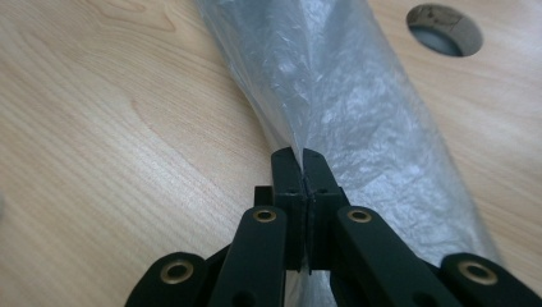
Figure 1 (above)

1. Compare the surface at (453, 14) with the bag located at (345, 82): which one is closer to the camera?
the bag located at (345, 82)
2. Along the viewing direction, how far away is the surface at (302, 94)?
about 4.5 inches
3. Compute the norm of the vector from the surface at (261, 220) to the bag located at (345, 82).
about 3.6 inches
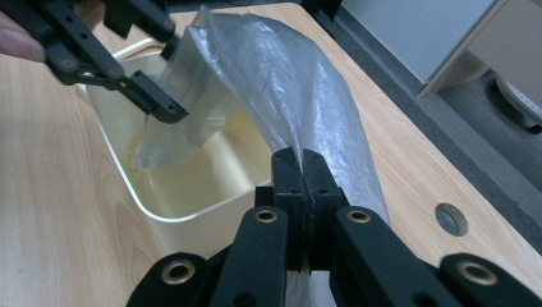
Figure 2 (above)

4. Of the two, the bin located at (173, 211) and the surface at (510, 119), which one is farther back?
the surface at (510, 119)
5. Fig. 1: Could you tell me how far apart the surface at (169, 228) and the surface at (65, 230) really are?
about 1.5 inches
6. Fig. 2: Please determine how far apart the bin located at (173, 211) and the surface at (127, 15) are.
about 8.1 inches
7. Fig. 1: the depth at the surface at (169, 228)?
about 4.3 inches
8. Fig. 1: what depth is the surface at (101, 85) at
about 5.4 inches
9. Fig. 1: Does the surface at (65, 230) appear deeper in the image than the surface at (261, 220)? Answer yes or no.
yes
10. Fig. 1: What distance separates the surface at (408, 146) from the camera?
about 4.4 inches
